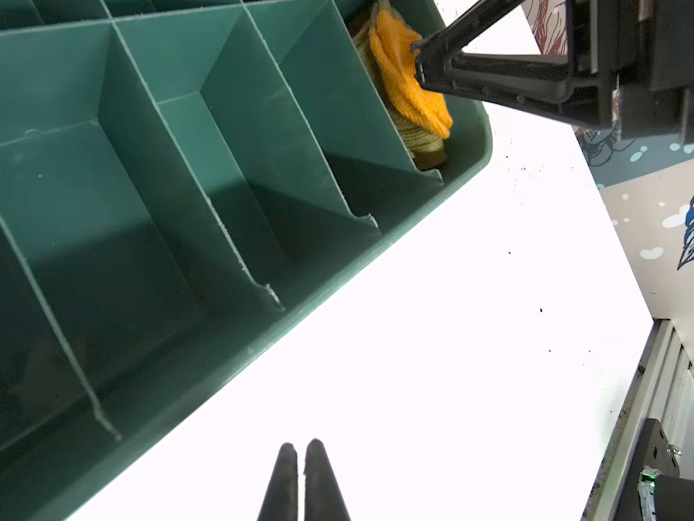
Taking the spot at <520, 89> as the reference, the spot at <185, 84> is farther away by 2.6 cm.
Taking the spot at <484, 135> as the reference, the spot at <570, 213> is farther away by 27.4 cm.
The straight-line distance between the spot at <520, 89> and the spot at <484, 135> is 7.4 cm.
